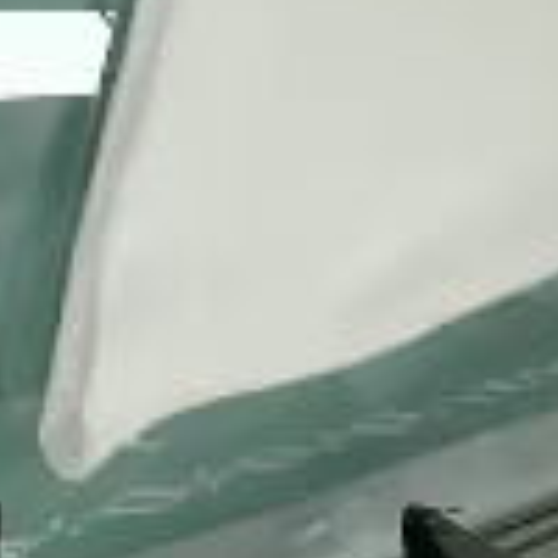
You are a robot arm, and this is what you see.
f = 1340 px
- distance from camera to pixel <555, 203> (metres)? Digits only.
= 0.294
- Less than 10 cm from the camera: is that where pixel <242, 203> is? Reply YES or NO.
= NO.
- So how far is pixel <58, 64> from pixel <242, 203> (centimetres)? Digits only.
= 5.3
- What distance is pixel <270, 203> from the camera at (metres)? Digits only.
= 0.230
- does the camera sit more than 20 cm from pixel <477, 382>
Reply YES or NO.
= YES.
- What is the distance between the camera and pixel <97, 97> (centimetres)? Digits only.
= 18.9
